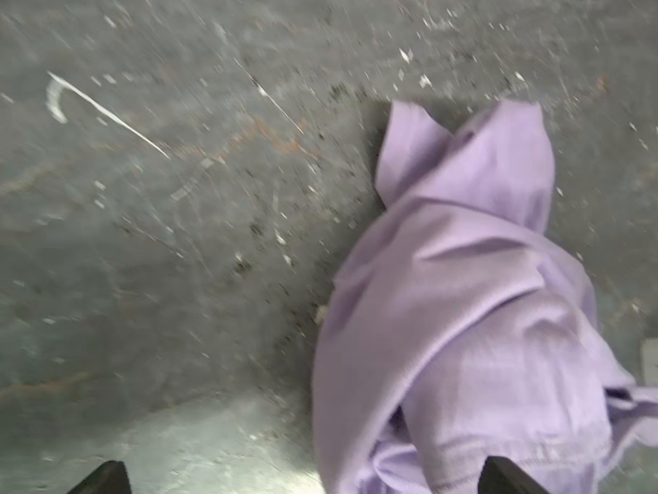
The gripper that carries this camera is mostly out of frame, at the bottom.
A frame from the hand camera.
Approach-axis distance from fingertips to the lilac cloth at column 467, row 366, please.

5.3 cm

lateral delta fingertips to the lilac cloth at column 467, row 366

right by 6.5 cm

